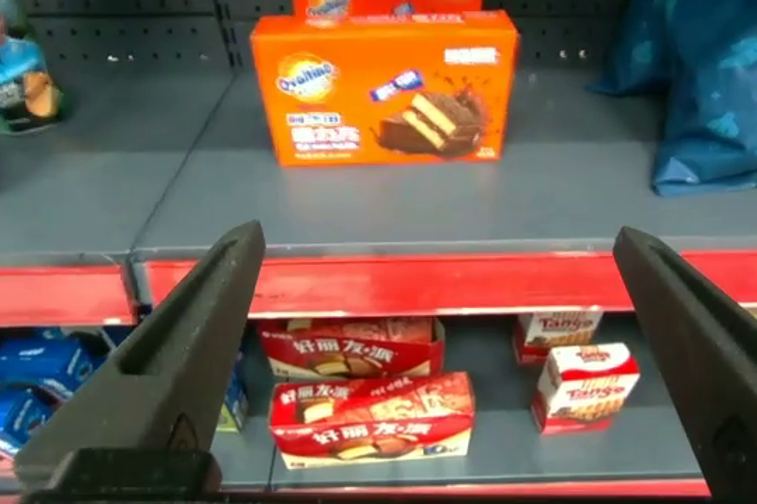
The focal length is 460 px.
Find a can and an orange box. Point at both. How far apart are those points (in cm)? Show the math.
Can: at (11, 91), depth ~ 39.2 cm
Orange box: at (386, 86), depth ~ 32.9 cm
Difference across the image ~ 32.6 cm
Depth difference = 39.2 - 32.9 = 6.3 cm
Straight-line distance = sqrt(difference across the image**2 + depth difference**2) = sqrt(32.6**2 + 6.3**2) = 33.2 cm
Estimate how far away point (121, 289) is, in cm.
29.5
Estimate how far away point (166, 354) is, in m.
0.080
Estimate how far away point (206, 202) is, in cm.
33.6
